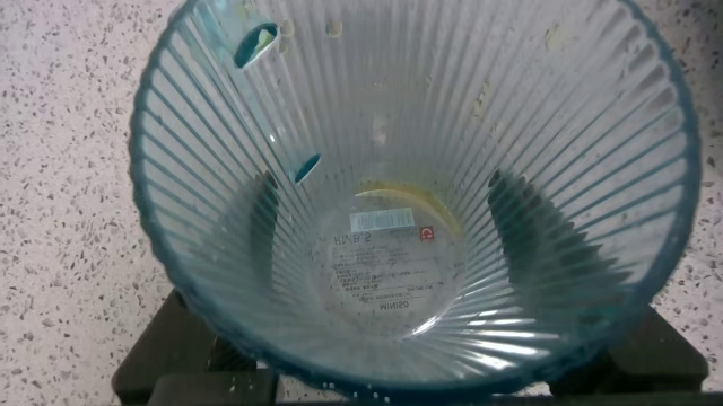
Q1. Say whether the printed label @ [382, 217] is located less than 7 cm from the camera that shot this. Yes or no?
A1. no

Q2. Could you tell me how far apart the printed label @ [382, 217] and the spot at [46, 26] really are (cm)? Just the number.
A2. 22.7

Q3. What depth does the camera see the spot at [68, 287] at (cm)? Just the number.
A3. 18.8

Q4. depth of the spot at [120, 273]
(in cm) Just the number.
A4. 18.6

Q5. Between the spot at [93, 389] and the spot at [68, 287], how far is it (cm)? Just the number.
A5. 5.4

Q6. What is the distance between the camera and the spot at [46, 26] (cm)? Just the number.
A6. 21.1

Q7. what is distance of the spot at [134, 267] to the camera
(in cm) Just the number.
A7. 18.5

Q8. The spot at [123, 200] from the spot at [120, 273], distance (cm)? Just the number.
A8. 3.8

